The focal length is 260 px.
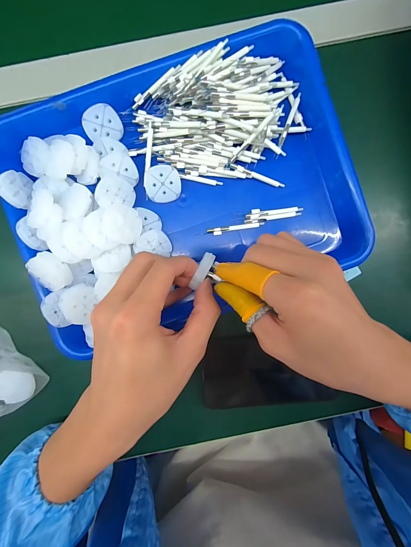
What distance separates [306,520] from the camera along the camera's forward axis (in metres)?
0.231

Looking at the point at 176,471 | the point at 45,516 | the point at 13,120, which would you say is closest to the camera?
the point at 45,516

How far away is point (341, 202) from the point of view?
0.263 metres

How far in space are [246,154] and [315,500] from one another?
1.159 feet

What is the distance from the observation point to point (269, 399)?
441 mm

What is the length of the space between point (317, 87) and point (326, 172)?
0.081 meters

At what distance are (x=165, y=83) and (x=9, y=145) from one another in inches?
6.27

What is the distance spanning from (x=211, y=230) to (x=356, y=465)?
0.270 m

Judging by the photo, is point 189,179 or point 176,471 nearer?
point 189,179

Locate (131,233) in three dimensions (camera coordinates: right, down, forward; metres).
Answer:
(-0.069, -0.037, 0.235)

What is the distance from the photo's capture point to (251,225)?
266 mm

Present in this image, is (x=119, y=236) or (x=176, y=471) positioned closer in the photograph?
(x=119, y=236)

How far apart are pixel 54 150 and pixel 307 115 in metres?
0.250

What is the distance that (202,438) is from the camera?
0.979ft

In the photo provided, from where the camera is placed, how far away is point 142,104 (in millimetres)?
253

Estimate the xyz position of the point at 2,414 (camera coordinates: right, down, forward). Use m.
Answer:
(-0.205, 0.142, 0.258)

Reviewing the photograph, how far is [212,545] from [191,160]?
34.5 cm

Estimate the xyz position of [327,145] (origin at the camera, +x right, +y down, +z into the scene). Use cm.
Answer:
(12.3, -13.0, 25.8)

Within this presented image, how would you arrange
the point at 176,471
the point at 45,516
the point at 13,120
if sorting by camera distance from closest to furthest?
1. the point at 45,516
2. the point at 13,120
3. the point at 176,471

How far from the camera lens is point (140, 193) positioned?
0.255m

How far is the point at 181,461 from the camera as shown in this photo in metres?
0.349

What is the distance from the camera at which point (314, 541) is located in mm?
211
